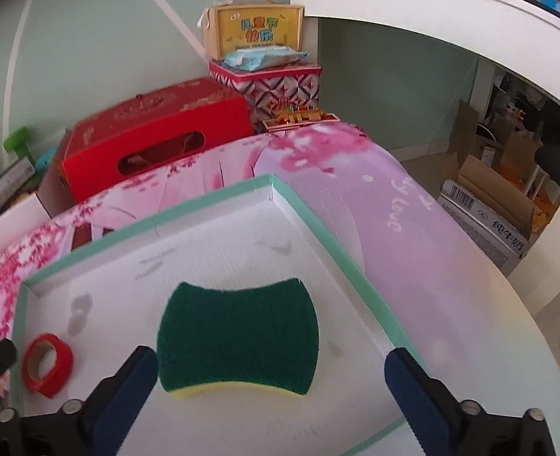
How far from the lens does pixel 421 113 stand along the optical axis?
1.074 metres

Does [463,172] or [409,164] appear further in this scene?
[409,164]

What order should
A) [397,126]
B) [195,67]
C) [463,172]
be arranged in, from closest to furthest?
[463,172], [195,67], [397,126]

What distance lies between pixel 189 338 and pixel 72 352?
0.128 metres

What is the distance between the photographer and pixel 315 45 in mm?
575

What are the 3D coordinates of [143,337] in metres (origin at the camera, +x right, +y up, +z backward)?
(-0.104, -0.081, -0.178)

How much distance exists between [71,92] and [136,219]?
0.485 m

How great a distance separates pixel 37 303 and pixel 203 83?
536 millimetres

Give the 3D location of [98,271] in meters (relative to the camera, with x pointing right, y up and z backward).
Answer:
(-0.179, -0.037, -0.226)

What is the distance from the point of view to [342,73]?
78.3cm

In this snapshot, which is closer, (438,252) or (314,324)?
(314,324)

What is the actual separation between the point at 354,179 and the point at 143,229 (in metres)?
0.232

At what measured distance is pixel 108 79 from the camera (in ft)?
1.583

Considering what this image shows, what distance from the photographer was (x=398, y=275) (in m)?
0.214

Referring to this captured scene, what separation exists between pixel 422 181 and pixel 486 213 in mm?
824

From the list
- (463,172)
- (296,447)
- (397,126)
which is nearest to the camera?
(296,447)

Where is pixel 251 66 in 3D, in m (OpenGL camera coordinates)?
(-0.051, 0.314, -0.463)

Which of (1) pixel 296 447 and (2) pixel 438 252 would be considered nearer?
(1) pixel 296 447

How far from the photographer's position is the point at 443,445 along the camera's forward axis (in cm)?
4.9

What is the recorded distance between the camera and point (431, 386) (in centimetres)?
6.9

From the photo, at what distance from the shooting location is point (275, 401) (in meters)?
0.146

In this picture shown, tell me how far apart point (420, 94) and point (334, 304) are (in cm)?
118.4

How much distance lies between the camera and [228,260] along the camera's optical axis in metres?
0.228
